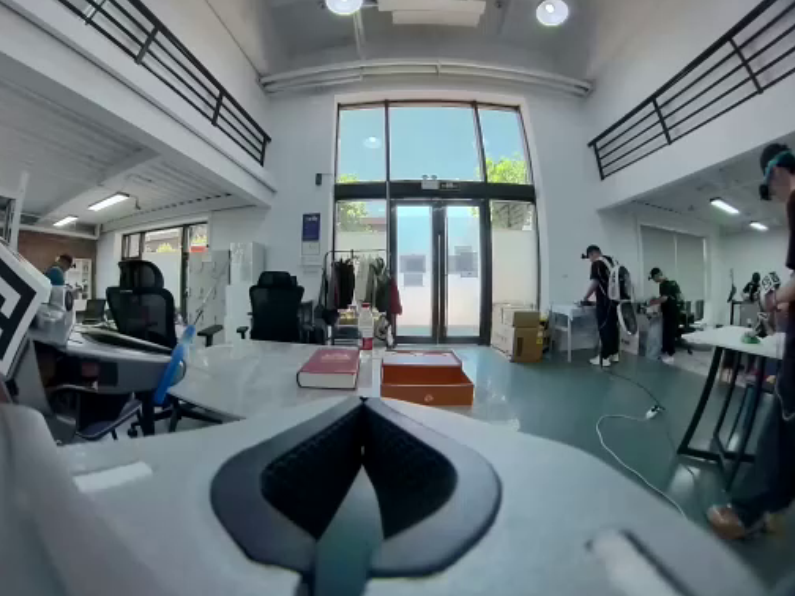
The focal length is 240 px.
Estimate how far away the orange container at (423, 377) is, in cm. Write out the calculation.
Actual size ~ 26.3 cm
Edges: (380, 379), (469, 379)
Apparent size = 469 - 380 = 89 px
Depth = focal length * actual size / apparent size = 240 * 26.3 / 89 = 70.9 cm
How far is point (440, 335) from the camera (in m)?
3.697
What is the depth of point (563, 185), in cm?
317.8
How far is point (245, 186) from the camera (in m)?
3.065
